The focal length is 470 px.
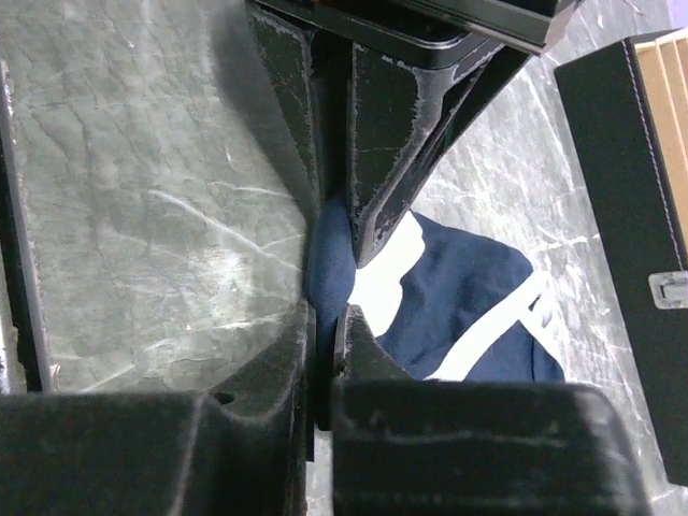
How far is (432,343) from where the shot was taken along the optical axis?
0.608ft

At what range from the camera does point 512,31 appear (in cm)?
7.7

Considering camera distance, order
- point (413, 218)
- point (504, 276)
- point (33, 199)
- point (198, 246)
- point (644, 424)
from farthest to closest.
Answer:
point (644, 424) > point (504, 276) > point (413, 218) > point (198, 246) > point (33, 199)

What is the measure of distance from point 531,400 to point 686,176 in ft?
1.289

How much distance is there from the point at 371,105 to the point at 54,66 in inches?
3.21

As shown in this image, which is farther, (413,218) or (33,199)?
(413,218)

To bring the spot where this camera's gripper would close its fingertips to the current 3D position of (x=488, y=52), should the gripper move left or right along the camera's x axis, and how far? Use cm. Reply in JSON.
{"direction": "right", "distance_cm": 3.2}

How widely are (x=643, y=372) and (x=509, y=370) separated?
0.670 feet

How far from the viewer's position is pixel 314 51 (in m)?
0.107

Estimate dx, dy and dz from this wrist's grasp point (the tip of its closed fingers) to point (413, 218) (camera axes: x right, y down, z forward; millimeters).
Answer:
(32, -34, 45)

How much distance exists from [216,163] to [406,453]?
4.99 inches

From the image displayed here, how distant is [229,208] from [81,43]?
5.7 cm

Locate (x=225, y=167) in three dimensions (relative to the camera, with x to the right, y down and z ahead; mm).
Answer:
(-37, -28, 145)

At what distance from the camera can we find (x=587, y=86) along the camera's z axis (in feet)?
1.002

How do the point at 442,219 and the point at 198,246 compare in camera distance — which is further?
the point at 442,219

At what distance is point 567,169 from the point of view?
31.1cm

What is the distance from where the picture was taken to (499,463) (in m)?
0.031

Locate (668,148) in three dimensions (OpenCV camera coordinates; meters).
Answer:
(0.235, -0.079, 0.329)

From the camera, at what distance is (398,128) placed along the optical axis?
10.1 centimetres

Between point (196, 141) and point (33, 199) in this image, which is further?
point (196, 141)

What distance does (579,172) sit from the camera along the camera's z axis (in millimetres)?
326

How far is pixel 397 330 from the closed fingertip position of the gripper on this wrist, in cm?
3.6

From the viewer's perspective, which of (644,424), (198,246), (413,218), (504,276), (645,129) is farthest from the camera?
(644,424)

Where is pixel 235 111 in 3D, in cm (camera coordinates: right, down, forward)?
(-3.5, -4.7, 15.0)

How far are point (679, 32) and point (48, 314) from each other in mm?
424

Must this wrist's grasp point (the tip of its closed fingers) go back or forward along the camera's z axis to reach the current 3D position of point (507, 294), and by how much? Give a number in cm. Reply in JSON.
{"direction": "forward", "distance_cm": 6.4}

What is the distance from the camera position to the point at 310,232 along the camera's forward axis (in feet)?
0.535
